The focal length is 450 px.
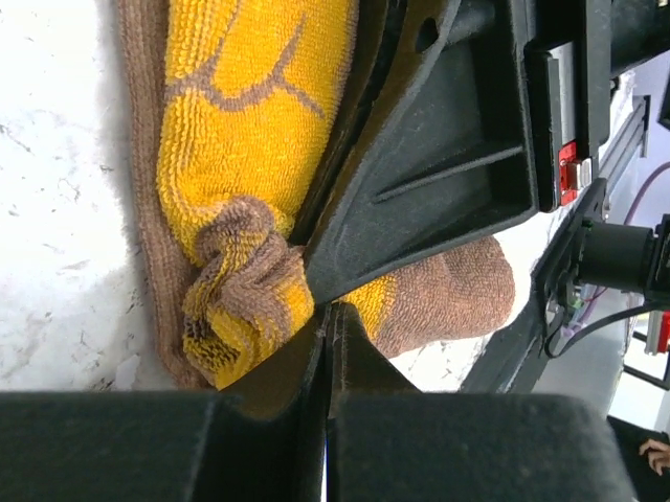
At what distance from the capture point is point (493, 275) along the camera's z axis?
0.18 metres

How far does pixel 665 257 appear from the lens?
0.37 m

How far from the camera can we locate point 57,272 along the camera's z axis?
107 mm

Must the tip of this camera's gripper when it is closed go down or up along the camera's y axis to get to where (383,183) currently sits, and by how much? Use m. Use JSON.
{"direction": "up", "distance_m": 0.040}

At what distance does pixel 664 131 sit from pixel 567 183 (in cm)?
62.2

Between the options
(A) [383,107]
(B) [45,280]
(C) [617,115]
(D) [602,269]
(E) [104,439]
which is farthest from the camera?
(C) [617,115]

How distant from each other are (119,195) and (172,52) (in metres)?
0.04

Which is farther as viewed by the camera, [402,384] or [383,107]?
[383,107]

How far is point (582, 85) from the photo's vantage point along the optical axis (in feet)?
0.42

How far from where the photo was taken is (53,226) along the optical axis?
0.10 m

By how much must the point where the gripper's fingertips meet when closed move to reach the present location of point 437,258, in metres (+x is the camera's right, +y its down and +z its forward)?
(0.041, -0.017, 0.027)

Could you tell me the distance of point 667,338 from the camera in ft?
3.92

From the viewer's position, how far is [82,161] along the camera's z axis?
10.7 centimetres

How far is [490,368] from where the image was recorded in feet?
1.08

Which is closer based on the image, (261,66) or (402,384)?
(402,384)

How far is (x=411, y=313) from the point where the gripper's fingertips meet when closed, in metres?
0.04

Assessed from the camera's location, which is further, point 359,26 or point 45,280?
point 359,26

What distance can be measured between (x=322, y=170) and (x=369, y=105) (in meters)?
0.02

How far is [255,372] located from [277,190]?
6.4 centimetres

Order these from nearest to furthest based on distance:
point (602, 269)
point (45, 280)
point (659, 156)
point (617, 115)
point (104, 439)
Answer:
point (104, 439) < point (45, 280) < point (602, 269) < point (617, 115) < point (659, 156)

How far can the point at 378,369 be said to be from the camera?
0.09 meters

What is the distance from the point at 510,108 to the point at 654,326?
4.546ft

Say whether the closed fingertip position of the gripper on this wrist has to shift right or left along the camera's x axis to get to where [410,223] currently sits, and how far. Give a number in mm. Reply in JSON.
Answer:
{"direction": "right", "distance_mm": 25}

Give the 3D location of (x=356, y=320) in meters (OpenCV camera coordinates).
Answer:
(0.006, 0.019, 0.124)

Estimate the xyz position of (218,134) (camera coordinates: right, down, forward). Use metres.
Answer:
(-0.030, -0.030, 0.119)

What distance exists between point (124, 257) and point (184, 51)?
53 mm

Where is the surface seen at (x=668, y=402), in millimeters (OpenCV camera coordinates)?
(1643, 745, 2137)
